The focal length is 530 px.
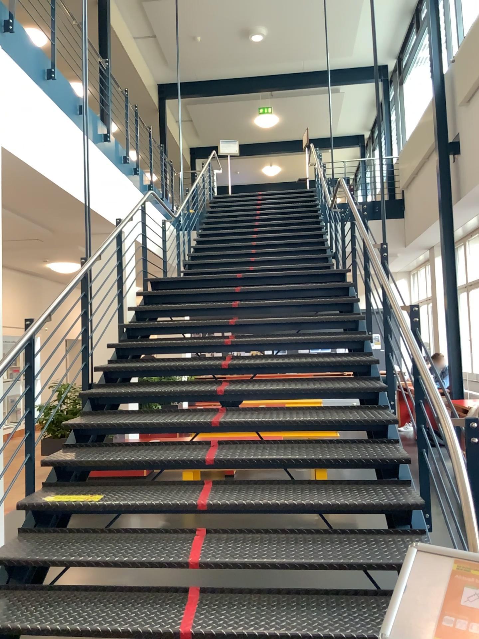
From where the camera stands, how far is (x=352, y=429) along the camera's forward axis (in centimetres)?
338

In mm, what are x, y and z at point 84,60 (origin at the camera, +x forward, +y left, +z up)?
(4473, 1294, 2126)

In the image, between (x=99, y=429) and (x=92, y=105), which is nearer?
(x=99, y=429)

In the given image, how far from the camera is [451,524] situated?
238 cm

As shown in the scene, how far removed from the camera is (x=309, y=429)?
3379mm

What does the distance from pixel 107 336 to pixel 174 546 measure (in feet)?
7.81

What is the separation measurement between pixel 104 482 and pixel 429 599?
7.04 feet

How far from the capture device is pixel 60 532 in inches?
111

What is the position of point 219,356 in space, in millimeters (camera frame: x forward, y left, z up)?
(4320, 154, -361)

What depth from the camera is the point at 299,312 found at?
4.88 m

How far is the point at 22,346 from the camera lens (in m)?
3.12

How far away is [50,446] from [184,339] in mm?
1625

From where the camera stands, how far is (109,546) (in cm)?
262

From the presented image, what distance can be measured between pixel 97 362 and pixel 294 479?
81.1 inches

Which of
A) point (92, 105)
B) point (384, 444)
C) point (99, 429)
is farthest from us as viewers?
point (92, 105)

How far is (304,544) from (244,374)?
1.70 meters

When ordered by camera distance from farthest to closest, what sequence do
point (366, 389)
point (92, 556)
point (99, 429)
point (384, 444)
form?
point (366, 389) → point (99, 429) → point (384, 444) → point (92, 556)

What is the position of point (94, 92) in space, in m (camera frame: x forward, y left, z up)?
(4.62, 1.25, 1.91)

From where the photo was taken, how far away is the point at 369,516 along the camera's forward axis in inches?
106

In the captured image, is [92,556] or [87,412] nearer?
[92,556]

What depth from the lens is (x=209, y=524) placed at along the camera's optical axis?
2717mm

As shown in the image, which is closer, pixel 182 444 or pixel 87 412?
pixel 182 444

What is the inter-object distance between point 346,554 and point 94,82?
13.6ft
